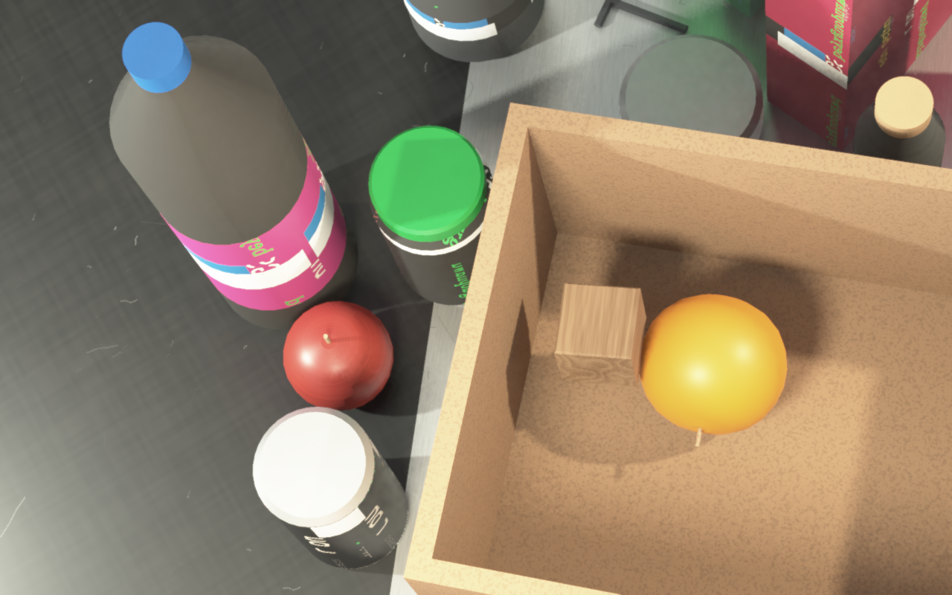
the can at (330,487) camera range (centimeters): 120
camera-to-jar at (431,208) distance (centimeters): 124
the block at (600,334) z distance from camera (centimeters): 123
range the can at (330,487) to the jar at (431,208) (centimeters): 16
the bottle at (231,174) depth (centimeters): 114
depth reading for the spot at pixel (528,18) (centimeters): 137
